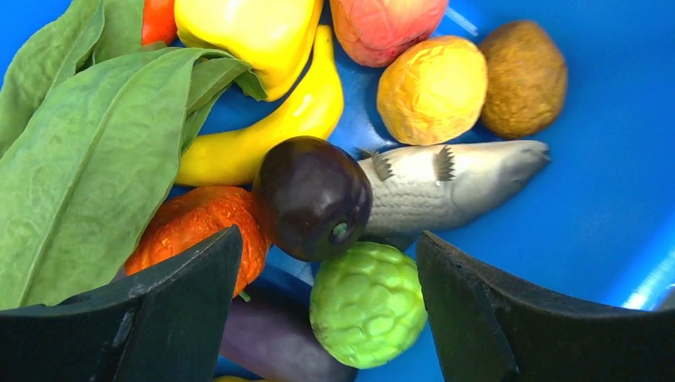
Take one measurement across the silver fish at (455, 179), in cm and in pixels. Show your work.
Physical size: about 4.8 cm
Edges: (452, 145), (459, 226)
Size in the image = sqrt((459 - 452)^2 + (226 - 145)^2) = 81 px
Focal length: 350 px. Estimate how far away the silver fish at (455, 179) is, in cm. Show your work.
Distance = focal length * physical size / size in the image = 350 * 4.8 / 81 = 20.7 cm
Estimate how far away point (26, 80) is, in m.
0.156
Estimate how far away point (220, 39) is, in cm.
15.8
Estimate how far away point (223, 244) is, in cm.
12.6
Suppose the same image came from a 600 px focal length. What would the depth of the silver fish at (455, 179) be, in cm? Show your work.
Distance = focal length * physical size / size in the image = 600 * 4.8 / 81 = 35.6 cm
